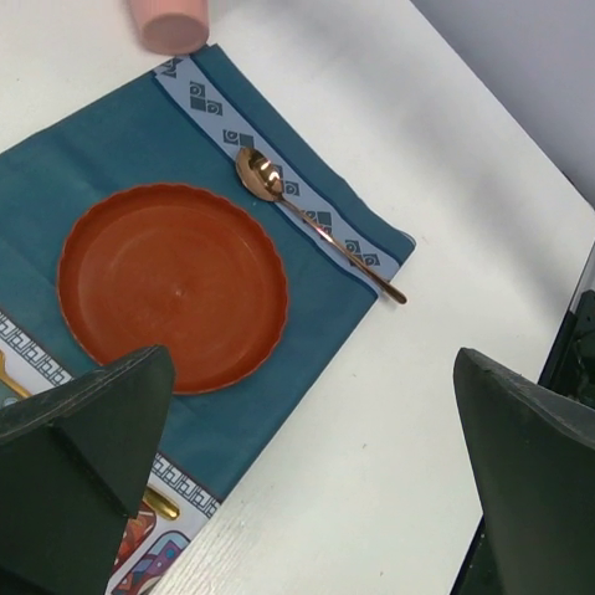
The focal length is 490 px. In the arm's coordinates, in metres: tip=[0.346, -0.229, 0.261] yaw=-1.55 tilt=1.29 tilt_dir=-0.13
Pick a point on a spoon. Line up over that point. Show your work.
Spoon: at (258, 173)
Where the gripper would land: (167, 429)
Gap right in the picture: about 0.049 m
Gap up in the picture: about 0.227 m
Picture right, in the arm's axes = (cos(yaw), sin(yaw)) = (cos(-1.55), sin(-1.55)) = (0.021, -1.000)
Picture up, in the arm's axes = (-sin(yaw), cos(yaw)) = (1.000, 0.021)
Move = gap right * picture right + gap up * picture up = 0.049 * (0.021, -1.000) + 0.227 * (1.000, 0.021) = (0.228, -0.044) m
Target = tip + move = (0.346, -0.229) + (0.228, -0.044) = (0.574, -0.273) m
Distance to move = sqrt(0.228^2 + (-0.044)^2) = 0.232 m
Lined up already (within 0.02 m)? 0.232 >= 0.02, so no
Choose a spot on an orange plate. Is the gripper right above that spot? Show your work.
Orange plate: at (169, 266)
Where the gripper would land: (167, 429)
Gap right in the picture: about -0.015 m
Gap up in the picture: about 0.128 m
Picture right, in the arm's axes = (cos(yaw), sin(yaw)) = (cos(-1.55), sin(-1.55)) = (0.021, -1.000)
Picture up, in the arm's axes = (-sin(yaw), cos(yaw)) = (1.000, 0.021)
Move = gap right * picture right + gap up * picture up = -0.015 * (0.021, -1.000) + 0.128 * (1.000, 0.021) = (0.128, 0.018) m
Target = tip + move = (0.346, -0.229) + (0.128, 0.018) = (0.474, -0.211) m
Distance to move = sqrt(0.128^2 + 0.018^2) = 0.129 m
Lined up (within 0.02 m)? 0.129 >= 0.02, so no
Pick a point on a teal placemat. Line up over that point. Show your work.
Teal placemat: at (173, 126)
Where the gripper would land: (167, 429)
Gap right in the picture: about -0.030 m
Gap up in the picture: about 0.265 m
Picture right, in the arm's axes = (cos(yaw), sin(yaw)) = (cos(-1.55), sin(-1.55)) = (0.021, -1.000)
Picture up, in the arm's axes = (-sin(yaw), cos(yaw)) = (1.000, 0.021)
Move = gap right * picture right + gap up * picture up = -0.030 * (0.021, -1.000) + 0.265 * (1.000, 0.021) = (0.264, 0.036) m
Target = tip + move = (0.346, -0.229) + (0.264, 0.036) = (0.610, -0.193) m
Distance to move = sqrt(0.264^2 + 0.036^2) = 0.266 m
Lined up already (within 0.02 m)? 0.266 >= 0.02, so no
